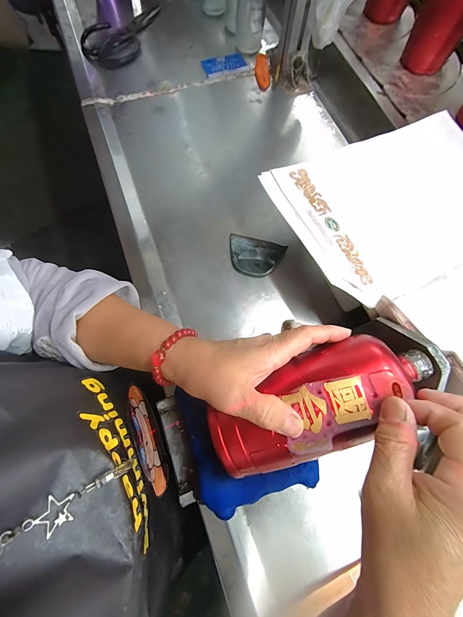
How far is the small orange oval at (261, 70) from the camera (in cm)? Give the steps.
Endpoints: (260, 52), (263, 92)
Physical span ~ 7.8 cm
Span in pixels = sqrt((263 - 260)**2 + (92 - 52)**2) = 40 px
Focal length ~ 260 px
Distance from the camera = focal length * physical span / span in pixels = 260 * 7.8 / 40 = 50.7 cm
